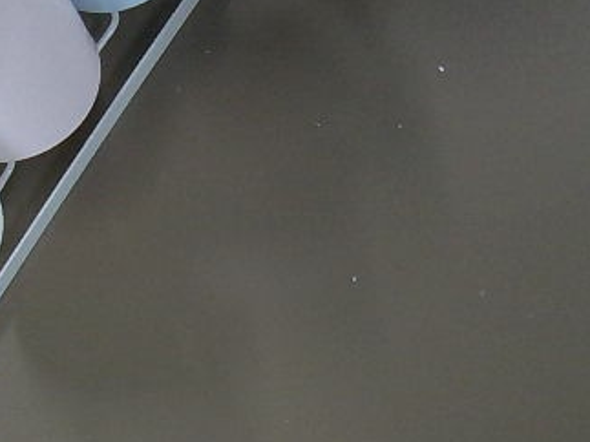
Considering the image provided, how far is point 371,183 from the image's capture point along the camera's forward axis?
0.42 meters

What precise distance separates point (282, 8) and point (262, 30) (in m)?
0.01

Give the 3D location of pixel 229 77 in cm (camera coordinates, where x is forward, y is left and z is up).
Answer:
(43.2, 3.3, 7.1)

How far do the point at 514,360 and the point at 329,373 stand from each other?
0.09 m

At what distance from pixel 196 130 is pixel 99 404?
14.3 centimetres

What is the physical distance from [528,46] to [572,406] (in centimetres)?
17.3

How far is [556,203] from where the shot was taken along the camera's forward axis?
41.2 centimetres

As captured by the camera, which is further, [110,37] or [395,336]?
[110,37]

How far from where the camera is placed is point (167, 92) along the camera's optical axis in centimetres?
43.2

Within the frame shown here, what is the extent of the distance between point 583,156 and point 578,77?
0.04m

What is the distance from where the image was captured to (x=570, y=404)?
392mm

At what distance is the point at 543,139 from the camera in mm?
419

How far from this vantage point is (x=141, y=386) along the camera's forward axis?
400 mm

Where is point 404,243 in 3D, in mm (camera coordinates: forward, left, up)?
(410, -52, -11)

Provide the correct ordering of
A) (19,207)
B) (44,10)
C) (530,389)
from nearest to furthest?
(44,10) → (530,389) → (19,207)

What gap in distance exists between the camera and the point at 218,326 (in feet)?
1.33

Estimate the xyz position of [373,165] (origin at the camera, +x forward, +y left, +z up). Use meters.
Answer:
(0.419, -0.038, 0.027)

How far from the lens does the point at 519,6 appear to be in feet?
1.42

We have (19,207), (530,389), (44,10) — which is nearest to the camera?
(44,10)

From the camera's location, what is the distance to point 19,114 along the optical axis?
321 millimetres

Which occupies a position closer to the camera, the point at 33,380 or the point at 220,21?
the point at 33,380

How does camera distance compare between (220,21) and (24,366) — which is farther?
(220,21)

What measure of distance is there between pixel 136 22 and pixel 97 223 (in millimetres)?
104
